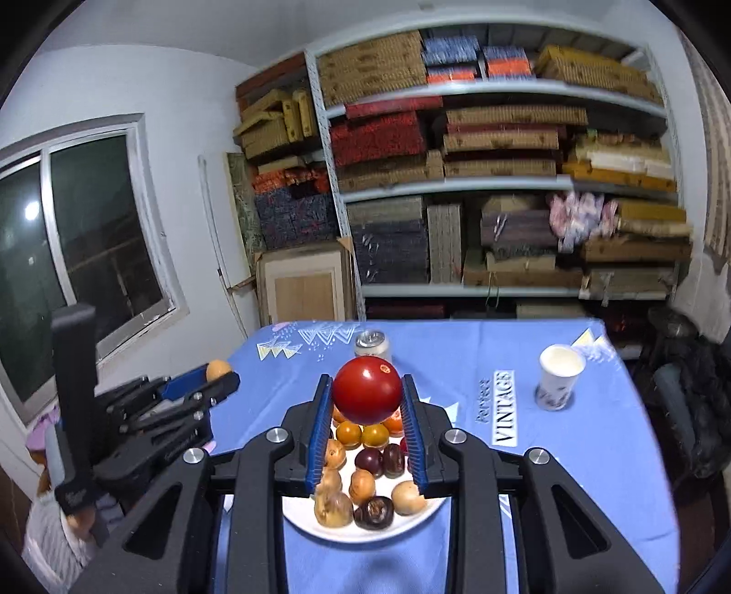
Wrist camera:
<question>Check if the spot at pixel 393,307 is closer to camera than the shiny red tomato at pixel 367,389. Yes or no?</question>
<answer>no</answer>
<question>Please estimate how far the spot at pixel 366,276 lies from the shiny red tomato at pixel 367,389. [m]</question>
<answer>1.474 m</answer>
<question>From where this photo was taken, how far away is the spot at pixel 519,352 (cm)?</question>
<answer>50.1 cm</answer>
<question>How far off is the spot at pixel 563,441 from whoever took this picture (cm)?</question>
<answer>29.9 cm</answer>
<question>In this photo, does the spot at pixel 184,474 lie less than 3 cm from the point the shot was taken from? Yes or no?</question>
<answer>no</answer>
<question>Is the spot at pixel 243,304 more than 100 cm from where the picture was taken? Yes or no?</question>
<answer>yes</answer>
